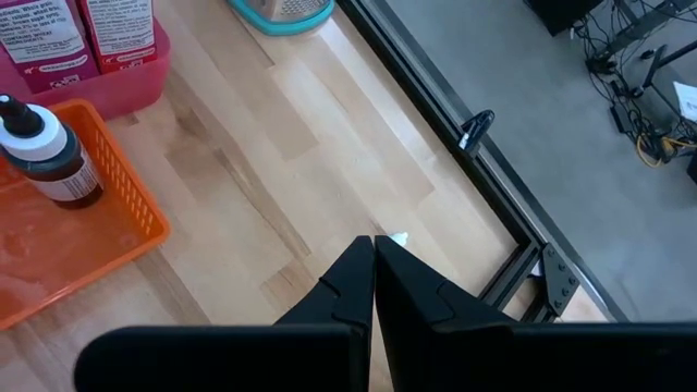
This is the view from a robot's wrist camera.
<question>Between point (451, 69) and point (661, 50), which is nearer the lens?
A: point (451, 69)
B: point (661, 50)</question>
<answer>A</answer>
<question>Is point (87, 298) less than 33 cm out from the lens?
A: No
B: Yes</question>
<answer>B</answer>
<question>Which has the lower depth value, point (656, 103) or point (414, 213)?
A: point (656, 103)
B: point (414, 213)</question>
<answer>B</answer>
